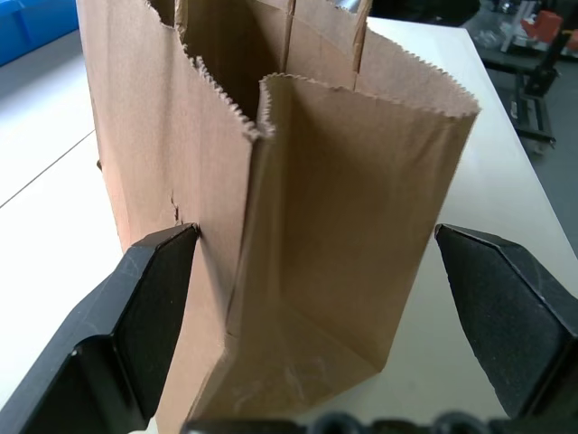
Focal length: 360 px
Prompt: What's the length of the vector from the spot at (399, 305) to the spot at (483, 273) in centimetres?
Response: 4.5

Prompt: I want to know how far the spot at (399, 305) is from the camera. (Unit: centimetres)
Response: 12.0

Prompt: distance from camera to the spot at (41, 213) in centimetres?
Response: 22.5

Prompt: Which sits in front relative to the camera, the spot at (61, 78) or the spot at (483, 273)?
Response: spot at (483, 273)

